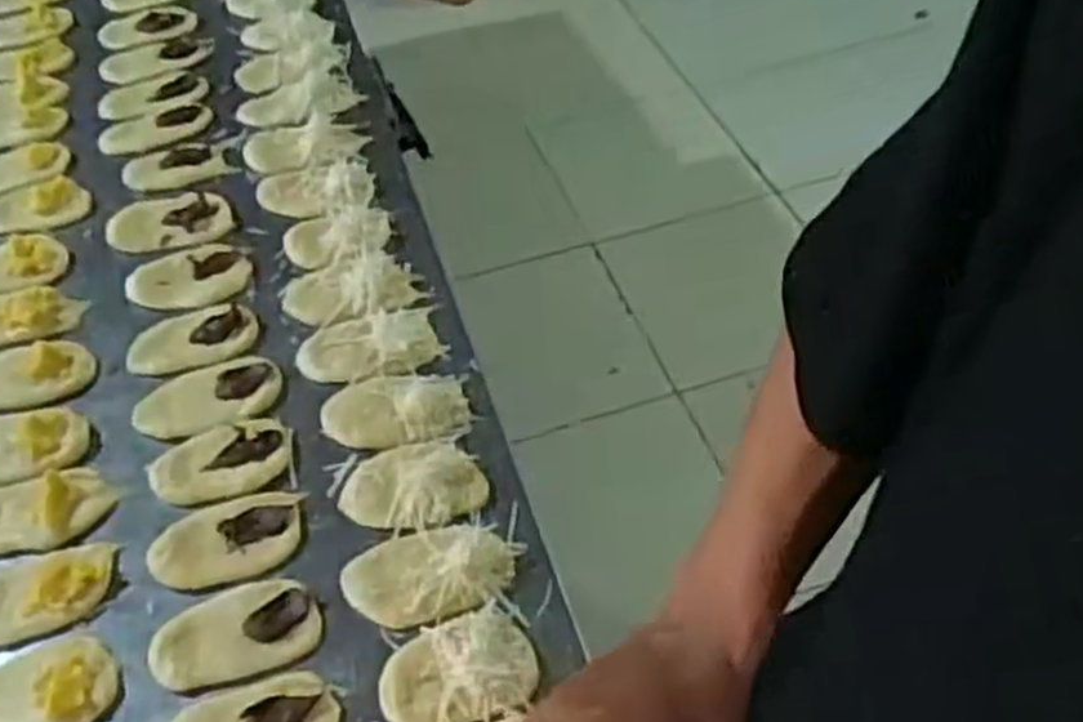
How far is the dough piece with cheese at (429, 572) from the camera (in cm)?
59.5
